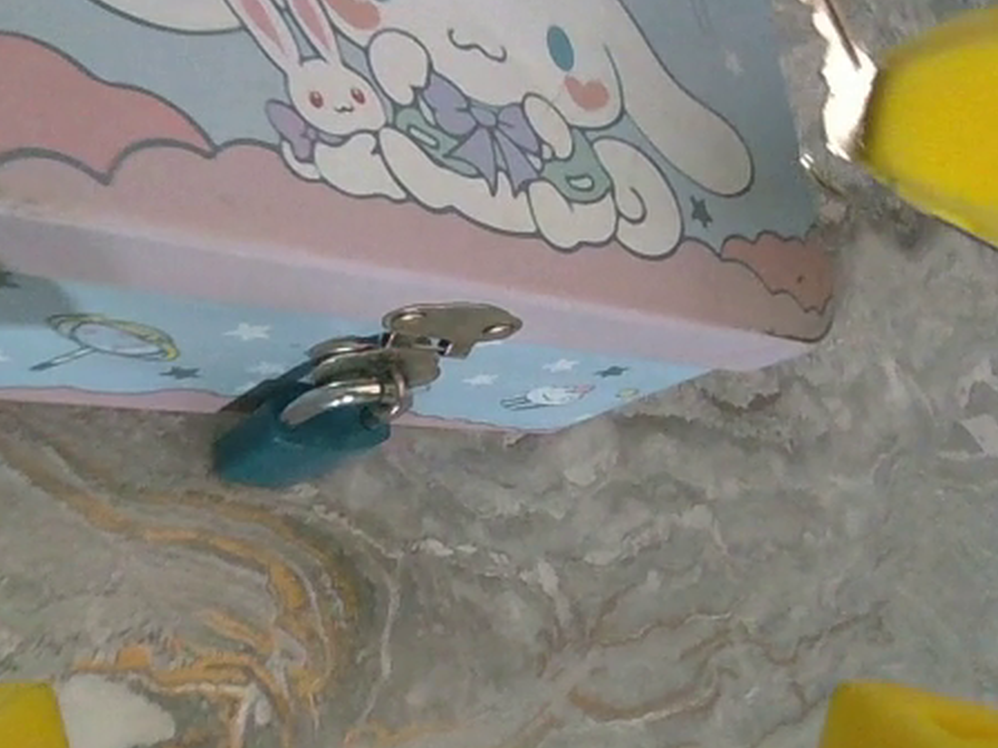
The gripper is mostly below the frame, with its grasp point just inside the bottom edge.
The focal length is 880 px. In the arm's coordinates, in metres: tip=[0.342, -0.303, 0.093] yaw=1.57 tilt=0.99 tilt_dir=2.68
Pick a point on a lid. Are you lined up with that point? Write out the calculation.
Lid: at (166, 77)
Going straight down, the gripper lands at: (197, 746)
Error right in the image ≈ -0.038 m
Error up in the image ≈ 0.068 m
Image right, in the arm's axes = (cos(yaw), sin(yaw)) = (cos(1.57), sin(1.57)) = (0.001, 1.000)
Image up, in the arm's axes = (-sin(yaw), cos(yaw)) = (-1.000, 0.001)
Move = error right · image right + error up · image up = -0.038 · (0.001, 1.000) + 0.068 · (-1.000, 0.001) = (-0.068, -0.038) m
New position = tip + move = (0.342, -0.303) + (-0.068, -0.038) = (0.274, -0.341) m
Distance to move = √((-0.068)² + (-0.038)²) = 0.078 m
Lined up (within 0.02 m)? 0.078 ≥ 0.02, so no
